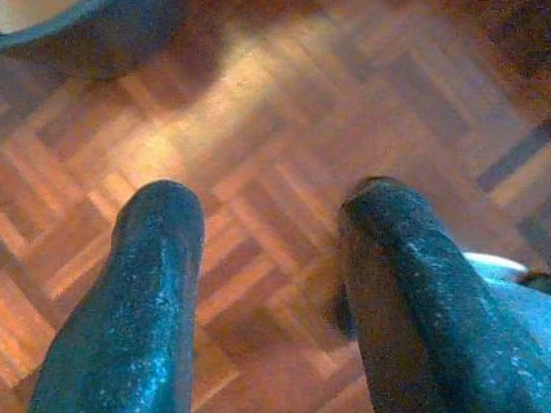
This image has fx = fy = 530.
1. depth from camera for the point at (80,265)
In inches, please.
The point at (80,265) sits about 25.5 in away.
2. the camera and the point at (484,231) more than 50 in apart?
No.
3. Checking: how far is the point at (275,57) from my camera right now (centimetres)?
Estimated at 63.6 cm.
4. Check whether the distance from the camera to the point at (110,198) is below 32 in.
Yes.
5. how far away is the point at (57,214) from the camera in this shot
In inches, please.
Around 25.3 in.
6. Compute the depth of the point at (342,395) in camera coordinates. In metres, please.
I'd say 0.653 m.
